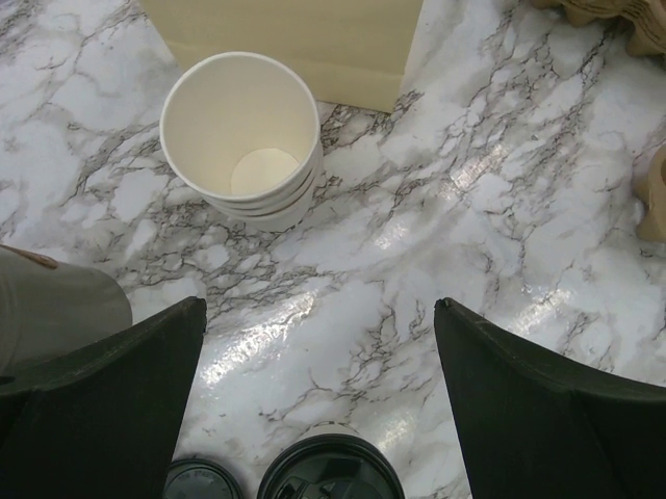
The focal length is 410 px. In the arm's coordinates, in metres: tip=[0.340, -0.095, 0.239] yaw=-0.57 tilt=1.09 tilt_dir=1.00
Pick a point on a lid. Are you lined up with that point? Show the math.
Lid: at (331, 467)
Where the gripper would land if lowered straight down: (326, 327)
Gap right in the picture ≈ 0.004 m
Gap up in the picture ≈ -0.084 m
Picture right, in the arm's axes = (cos(yaw), sin(yaw)) = (cos(-0.57), sin(-0.57)) = (0.842, -0.540)
Picture up, in the arm's axes = (-sin(yaw), cos(yaw)) = (0.540, 0.842)
Move = gap right × picture right + gap up × picture up = 0.004 × (0.842, -0.540) + (-0.084) × (0.540, 0.842) = (-0.042, -0.073) m
New position = tip + move = (0.340, -0.095) + (-0.042, -0.073) = (0.298, -0.168) m
Length of the move = √((-0.042)² + (-0.073)²) = 0.084 m
Lined up (within 0.02 m)? 0.084 ≥ 0.02, so no
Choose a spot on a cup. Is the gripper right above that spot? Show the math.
Cup: at (239, 124)
Where the gripper would land if lowered straight down: (326, 327)
Gap right in the picture ≈ -0.061 m
Gap up in the picture ≈ 0.139 m
Picture right, in the arm's axes = (cos(yaw), sin(yaw)) = (cos(-0.57), sin(-0.57)) = (0.842, -0.540)
Picture up, in the arm's axes = (-sin(yaw), cos(yaw)) = (0.540, 0.842)
Move = gap right × picture right + gap up × picture up = -0.061 × (0.842, -0.540) + 0.139 × (0.540, 0.842) = (0.024, 0.150) m
New position = tip + move = (0.340, -0.095) + (0.024, 0.150) = (0.364, 0.055) m
Length of the move = √(0.024² + 0.150²) = 0.152 m
Lined up (within 0.02 m)? 0.152 ≥ 0.02, so no
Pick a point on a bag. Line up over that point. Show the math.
Bag: at (346, 46)
Where the gripper would land if lowered straight down: (326, 327)
Gap right in the picture ≈ 0.015 m
Gap up in the picture ≈ 0.205 m
Picture right, in the arm's axes = (cos(yaw), sin(yaw)) = (cos(-0.57), sin(-0.57)) = (0.842, -0.540)
Picture up, in the arm's axes = (-sin(yaw), cos(yaw)) = (0.540, 0.842)
Move = gap right × picture right + gap up × picture up = 0.015 × (0.842, -0.540) + 0.205 × (0.540, 0.842) = (0.123, 0.165) m
New position = tip + move = (0.340, -0.095) + (0.123, 0.165) = (0.463, 0.070) m
Length of the move = √(0.123² + 0.165²) = 0.206 m
Lined up before moving (within 0.02 m)? 0.206 ≥ 0.02, so no
